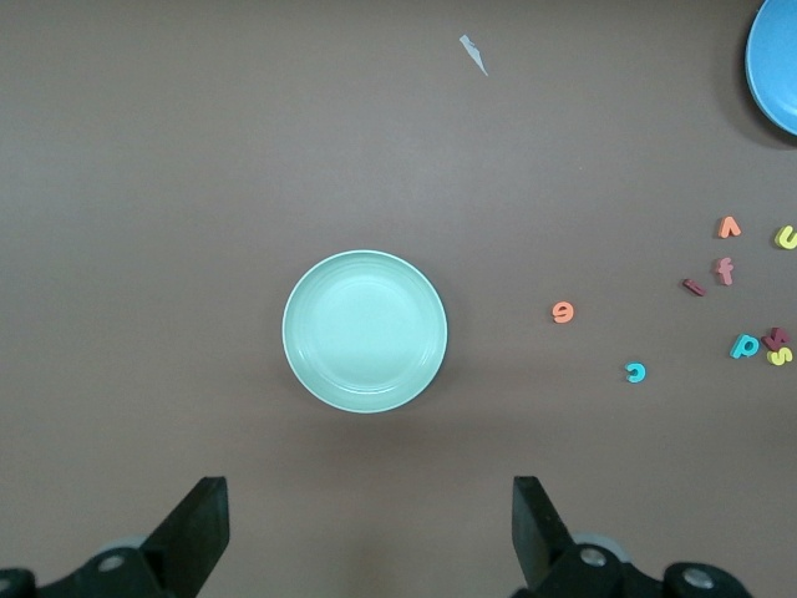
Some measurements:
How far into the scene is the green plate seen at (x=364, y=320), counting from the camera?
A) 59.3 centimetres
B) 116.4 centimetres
A)
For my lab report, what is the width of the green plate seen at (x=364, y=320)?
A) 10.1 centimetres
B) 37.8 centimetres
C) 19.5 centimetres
C)
